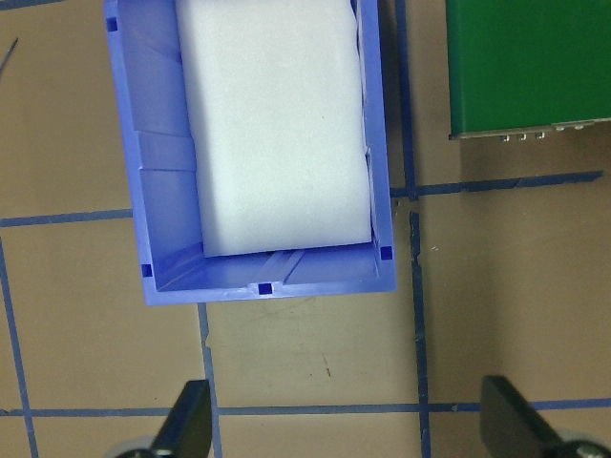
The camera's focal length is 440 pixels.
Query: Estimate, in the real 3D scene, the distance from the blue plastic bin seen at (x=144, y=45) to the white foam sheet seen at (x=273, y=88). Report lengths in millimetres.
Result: 120 mm
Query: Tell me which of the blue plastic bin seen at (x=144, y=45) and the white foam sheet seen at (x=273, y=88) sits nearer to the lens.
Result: the blue plastic bin
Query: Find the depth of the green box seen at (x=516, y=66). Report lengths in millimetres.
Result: 360 mm
